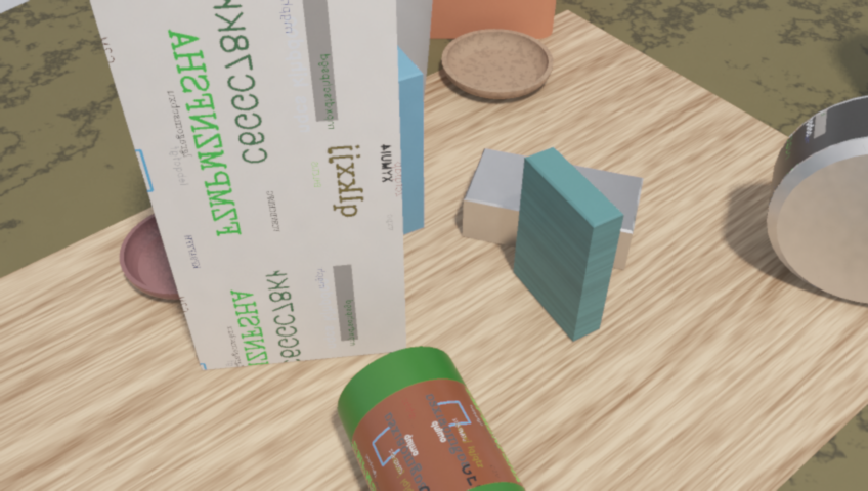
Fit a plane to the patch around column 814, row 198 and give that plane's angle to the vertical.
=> roughly 0°
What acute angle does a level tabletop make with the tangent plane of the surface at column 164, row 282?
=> roughly 0°
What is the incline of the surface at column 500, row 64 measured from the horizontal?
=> roughly 0°
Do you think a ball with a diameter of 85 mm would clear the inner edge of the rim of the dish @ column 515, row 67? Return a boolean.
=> false
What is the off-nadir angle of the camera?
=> roughly 44°
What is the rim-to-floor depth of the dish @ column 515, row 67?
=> roughly 8 mm
